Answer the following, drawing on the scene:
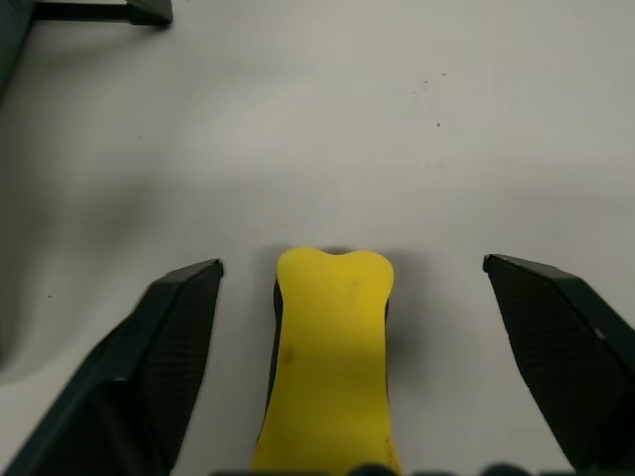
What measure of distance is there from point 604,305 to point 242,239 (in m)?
0.11

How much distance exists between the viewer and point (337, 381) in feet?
0.34

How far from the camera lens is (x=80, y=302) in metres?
0.13

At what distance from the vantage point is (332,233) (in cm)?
14.5

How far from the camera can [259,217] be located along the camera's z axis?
5.78 inches

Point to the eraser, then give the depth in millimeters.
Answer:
(331, 357), 108 millimeters

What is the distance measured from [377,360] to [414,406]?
0.98 inches

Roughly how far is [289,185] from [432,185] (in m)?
0.06

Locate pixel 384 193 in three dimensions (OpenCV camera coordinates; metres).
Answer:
(0.028, -0.017, 0.154)

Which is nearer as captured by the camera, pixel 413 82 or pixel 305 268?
pixel 305 268

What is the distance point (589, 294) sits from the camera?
0.07 metres

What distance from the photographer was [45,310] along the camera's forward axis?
127 millimetres

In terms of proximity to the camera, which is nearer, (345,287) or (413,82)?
(345,287)

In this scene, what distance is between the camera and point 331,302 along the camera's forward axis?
0.386ft

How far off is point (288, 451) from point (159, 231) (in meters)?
0.09

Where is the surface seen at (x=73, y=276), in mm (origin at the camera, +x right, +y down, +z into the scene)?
(-81, 13, 132)

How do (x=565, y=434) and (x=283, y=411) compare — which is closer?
(x=565, y=434)

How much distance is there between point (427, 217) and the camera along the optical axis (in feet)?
0.49
